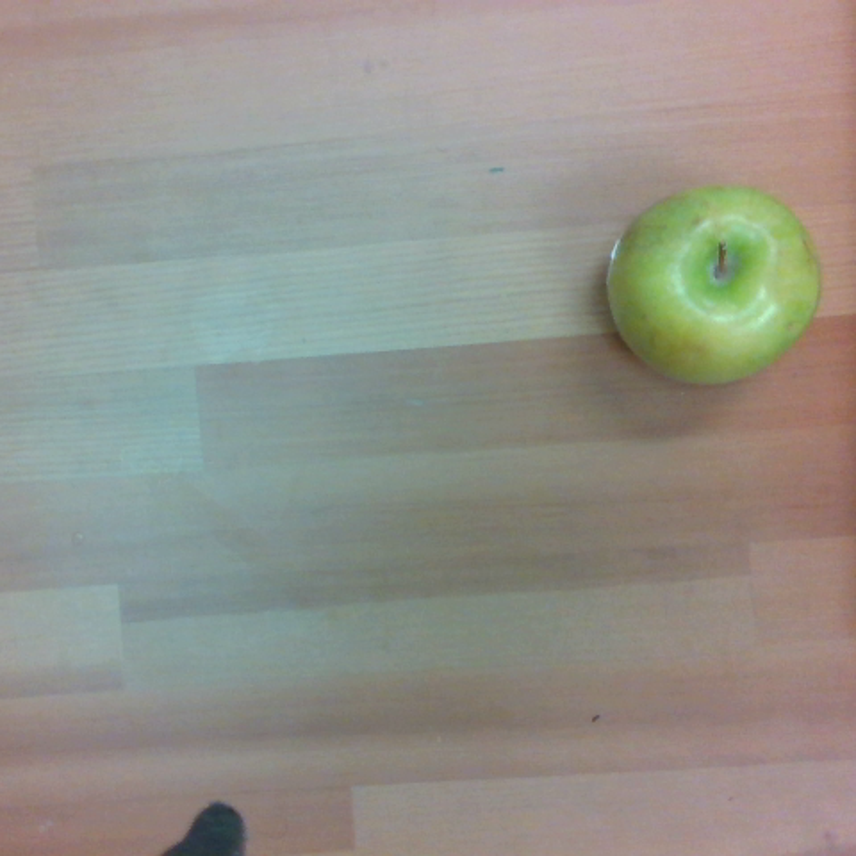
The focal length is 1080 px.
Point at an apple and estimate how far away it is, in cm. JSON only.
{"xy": [716, 268], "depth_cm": 37.1}
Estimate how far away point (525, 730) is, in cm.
41.6
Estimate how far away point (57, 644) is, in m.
0.42
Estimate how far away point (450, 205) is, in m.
0.42
